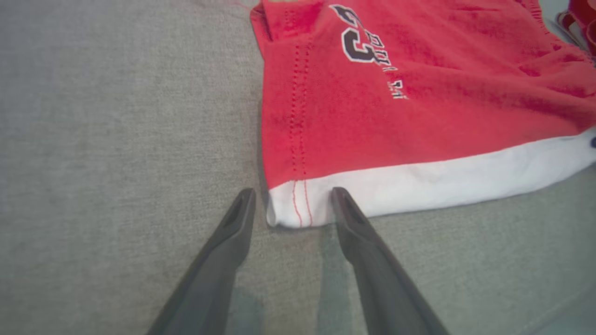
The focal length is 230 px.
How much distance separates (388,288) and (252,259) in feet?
0.18

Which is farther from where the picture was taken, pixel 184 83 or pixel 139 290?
pixel 184 83

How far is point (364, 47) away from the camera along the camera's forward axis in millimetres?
122

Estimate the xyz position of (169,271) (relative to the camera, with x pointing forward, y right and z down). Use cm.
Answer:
(8.7, -5.0, 3.6)

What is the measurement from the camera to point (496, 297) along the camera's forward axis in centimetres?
13.8

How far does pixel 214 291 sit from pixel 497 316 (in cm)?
17.0

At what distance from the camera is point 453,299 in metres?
0.13

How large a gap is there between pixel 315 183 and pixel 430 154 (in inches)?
2.97

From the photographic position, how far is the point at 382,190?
0.399 ft

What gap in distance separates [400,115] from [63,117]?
0.540 feet

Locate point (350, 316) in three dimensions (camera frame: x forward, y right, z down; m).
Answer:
(0.105, 0.024, 0.065)

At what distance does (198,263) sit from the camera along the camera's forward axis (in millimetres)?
67

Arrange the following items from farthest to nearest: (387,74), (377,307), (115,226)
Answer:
(387,74) → (115,226) → (377,307)

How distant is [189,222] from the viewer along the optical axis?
94 millimetres

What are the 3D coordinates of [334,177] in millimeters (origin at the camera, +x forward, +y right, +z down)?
(117, 18, 0)

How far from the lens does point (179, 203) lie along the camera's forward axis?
9.5 cm

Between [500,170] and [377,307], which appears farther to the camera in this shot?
[500,170]

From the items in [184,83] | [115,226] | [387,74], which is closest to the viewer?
[115,226]

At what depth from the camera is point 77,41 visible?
0.352 feet

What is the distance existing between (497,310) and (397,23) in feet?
0.67

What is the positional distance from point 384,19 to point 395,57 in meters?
0.03

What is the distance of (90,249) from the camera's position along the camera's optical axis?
8.1 centimetres
